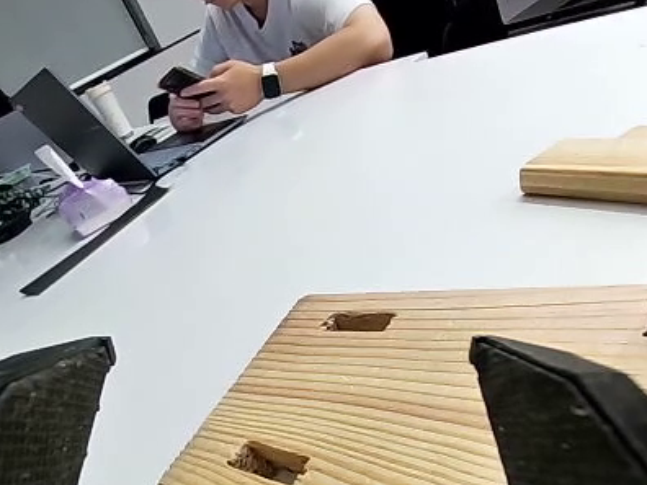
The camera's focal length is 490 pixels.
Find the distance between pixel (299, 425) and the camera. 19 centimetres.
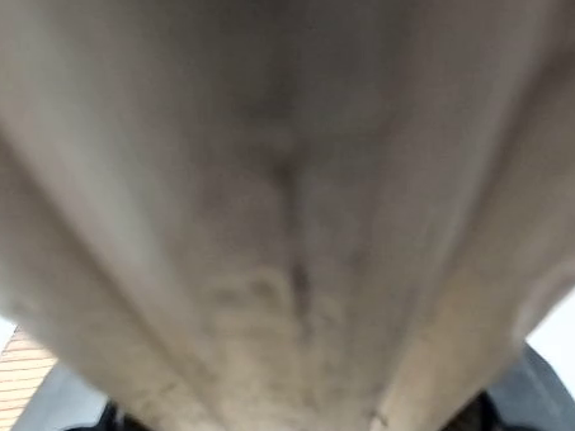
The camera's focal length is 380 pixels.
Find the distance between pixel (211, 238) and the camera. 4 centimetres.
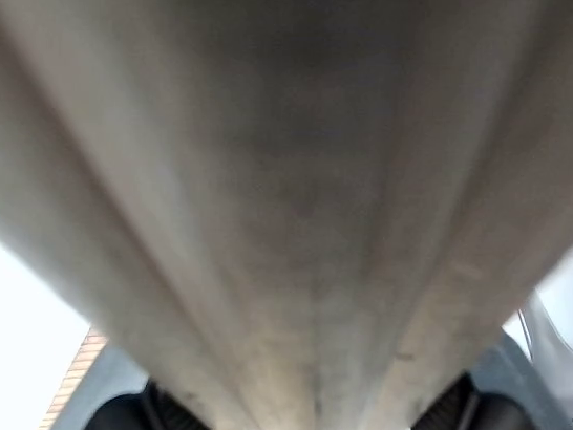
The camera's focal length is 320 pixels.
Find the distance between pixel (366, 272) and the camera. 5 centimetres.
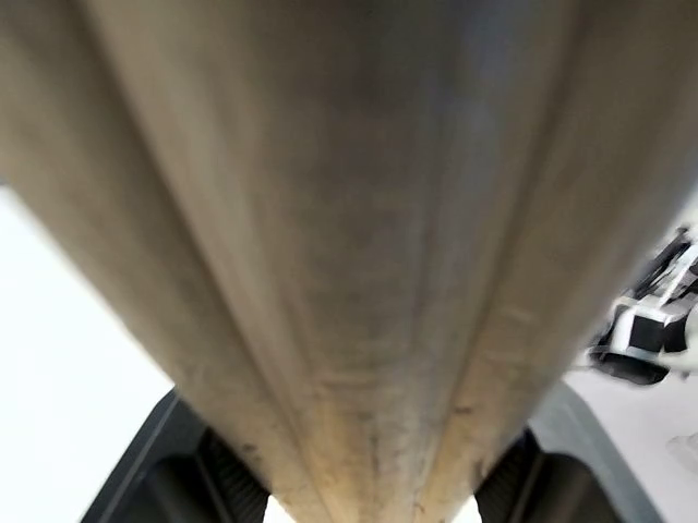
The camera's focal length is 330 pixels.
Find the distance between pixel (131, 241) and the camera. 4 centimetres.
